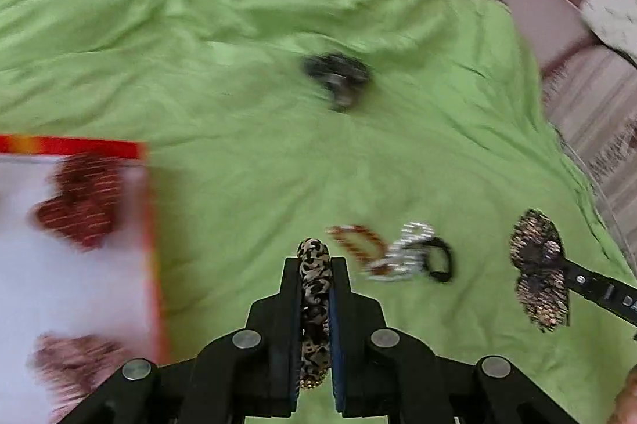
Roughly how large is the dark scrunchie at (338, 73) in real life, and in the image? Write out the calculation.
Real size ≈ 8.1 cm
Edge pixels: (324, 54), (359, 99)
Apparent size = √((359 - 324)² + (99 - 54)²) = 57 px
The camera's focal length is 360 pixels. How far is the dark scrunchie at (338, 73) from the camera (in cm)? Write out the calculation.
Depth = focal length × real size / apparent size = 360 × 8.1 / 57 = 51.2 cm
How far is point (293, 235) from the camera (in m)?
0.33
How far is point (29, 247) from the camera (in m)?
0.21
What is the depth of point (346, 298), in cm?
9.4
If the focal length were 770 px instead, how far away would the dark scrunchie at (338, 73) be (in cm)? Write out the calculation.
Depth = focal length × real size / apparent size = 770 × 8.1 / 57 = 109.4 cm
